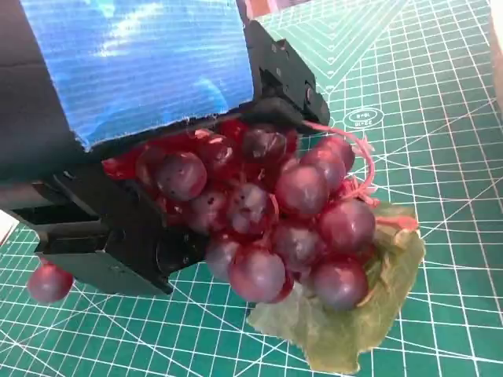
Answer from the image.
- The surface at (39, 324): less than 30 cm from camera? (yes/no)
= yes
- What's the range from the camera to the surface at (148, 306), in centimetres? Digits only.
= 13.5
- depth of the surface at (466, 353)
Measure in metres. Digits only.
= 0.088
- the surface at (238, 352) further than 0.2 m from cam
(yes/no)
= no
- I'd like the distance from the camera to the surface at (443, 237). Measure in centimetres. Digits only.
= 11.1
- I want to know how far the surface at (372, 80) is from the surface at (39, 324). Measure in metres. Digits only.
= 0.223
